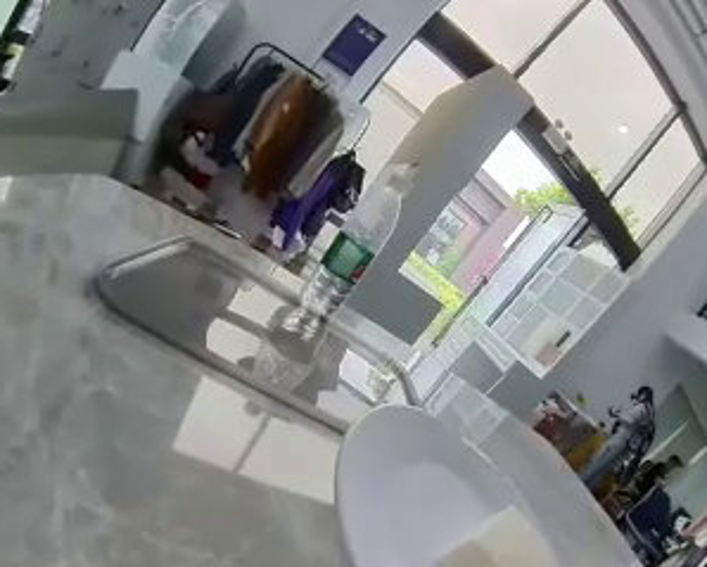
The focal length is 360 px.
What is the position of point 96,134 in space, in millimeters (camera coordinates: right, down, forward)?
(-1722, -1110, 2248)

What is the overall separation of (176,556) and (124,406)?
0.324 ft

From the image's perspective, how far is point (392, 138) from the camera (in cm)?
348.6

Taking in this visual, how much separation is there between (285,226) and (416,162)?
1.312 m

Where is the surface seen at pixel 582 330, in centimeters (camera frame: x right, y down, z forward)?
(189.4, 30.1, 263.3)

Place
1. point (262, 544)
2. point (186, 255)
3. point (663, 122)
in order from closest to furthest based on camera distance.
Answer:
1. point (262, 544)
2. point (186, 255)
3. point (663, 122)

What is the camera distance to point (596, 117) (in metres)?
3.462

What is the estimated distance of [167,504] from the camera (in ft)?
0.479

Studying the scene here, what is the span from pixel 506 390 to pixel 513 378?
117 mm

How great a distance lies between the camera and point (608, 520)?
0.550 m

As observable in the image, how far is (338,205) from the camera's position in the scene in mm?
2940

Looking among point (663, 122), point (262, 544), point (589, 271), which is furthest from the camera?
point (663, 122)

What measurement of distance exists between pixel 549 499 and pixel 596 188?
4.161 m

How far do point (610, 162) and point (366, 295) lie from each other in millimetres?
3587

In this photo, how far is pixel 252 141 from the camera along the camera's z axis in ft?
8.065

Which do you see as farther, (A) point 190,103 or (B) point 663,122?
(B) point 663,122

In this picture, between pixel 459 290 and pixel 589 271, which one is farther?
pixel 459 290

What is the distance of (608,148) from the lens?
355.4cm

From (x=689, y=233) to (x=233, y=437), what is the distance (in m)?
5.420

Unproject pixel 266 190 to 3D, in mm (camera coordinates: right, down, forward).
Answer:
(-663, -728, 2855)

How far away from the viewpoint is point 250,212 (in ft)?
9.317

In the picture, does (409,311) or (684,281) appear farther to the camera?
(684,281)

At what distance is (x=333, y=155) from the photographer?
2831 mm
